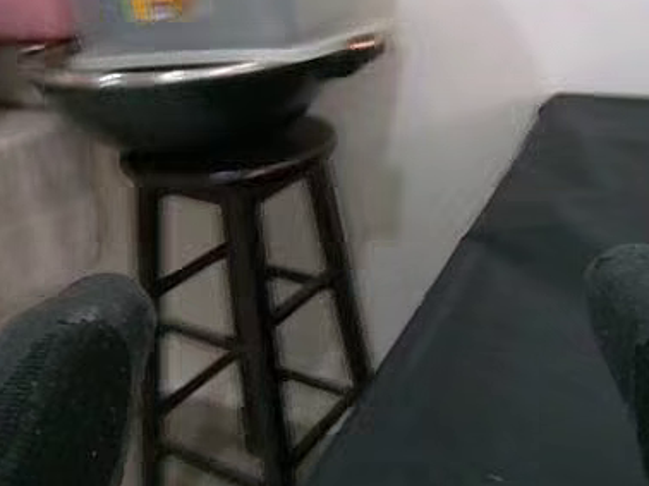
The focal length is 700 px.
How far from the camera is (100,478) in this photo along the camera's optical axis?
8.1 centimetres

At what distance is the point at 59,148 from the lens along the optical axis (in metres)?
0.89

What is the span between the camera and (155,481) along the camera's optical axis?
938mm

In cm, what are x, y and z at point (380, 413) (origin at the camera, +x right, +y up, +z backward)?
(2.4, -7.4, -30.9)

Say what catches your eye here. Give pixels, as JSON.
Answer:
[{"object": "black stool", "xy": [225, 215]}]

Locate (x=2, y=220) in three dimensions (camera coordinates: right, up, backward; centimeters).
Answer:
(-38.9, 2.8, -84.3)

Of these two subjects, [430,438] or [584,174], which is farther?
[584,174]

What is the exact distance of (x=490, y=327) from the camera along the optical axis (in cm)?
36.7

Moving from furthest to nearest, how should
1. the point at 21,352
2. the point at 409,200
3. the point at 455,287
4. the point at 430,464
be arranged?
the point at 409,200 → the point at 455,287 → the point at 430,464 → the point at 21,352

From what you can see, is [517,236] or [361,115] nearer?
[517,236]

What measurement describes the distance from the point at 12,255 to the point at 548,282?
2.253 feet

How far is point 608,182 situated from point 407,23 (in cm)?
32.1

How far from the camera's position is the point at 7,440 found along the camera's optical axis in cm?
6.6

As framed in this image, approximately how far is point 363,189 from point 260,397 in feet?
0.88

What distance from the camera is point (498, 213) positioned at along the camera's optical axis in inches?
19.31

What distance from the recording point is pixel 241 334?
74.7cm

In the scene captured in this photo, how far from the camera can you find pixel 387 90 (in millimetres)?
785

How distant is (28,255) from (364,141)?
444mm
